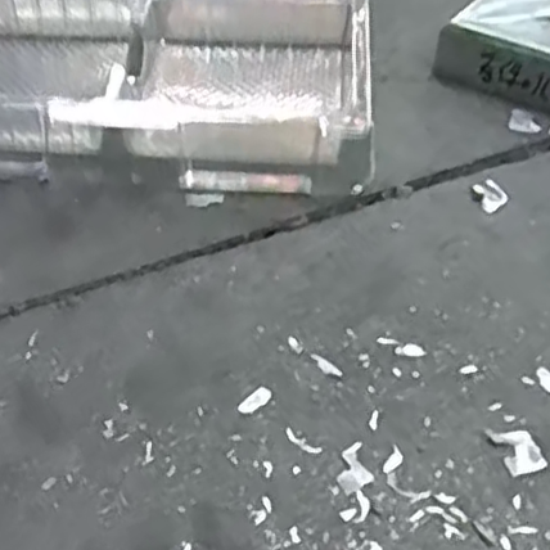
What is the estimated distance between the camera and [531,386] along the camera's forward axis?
419 millimetres

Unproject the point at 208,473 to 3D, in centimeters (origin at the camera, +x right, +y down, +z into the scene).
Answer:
(-3.0, 8.9, 37.6)

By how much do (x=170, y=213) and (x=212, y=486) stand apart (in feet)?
0.579

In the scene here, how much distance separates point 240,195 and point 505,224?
0.151 meters

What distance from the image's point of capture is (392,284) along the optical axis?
1.506 ft

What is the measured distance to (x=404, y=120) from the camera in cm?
56.8

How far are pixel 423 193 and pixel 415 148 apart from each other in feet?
0.143

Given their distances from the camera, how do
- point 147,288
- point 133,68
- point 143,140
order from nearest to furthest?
point 147,288
point 143,140
point 133,68

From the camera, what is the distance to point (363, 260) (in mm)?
471

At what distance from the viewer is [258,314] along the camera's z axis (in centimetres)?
44.1

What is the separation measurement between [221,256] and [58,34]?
0.267 meters

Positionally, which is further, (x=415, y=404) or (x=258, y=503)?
(x=415, y=404)

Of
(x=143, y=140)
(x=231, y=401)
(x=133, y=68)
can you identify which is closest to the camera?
(x=231, y=401)

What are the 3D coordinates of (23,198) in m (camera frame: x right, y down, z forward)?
(-0.153, -0.047, 0.495)

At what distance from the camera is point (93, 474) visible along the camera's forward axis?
1.219 ft

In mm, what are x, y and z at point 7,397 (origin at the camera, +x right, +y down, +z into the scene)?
(-131, 60, 398)

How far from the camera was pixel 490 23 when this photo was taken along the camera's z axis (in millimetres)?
581

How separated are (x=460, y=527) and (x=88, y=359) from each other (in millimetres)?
188

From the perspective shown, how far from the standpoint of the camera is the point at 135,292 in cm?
44.8

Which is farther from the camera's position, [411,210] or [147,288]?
[411,210]

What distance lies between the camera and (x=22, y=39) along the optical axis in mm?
619

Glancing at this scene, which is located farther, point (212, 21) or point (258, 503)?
point (212, 21)

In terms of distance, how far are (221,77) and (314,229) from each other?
18.5 cm
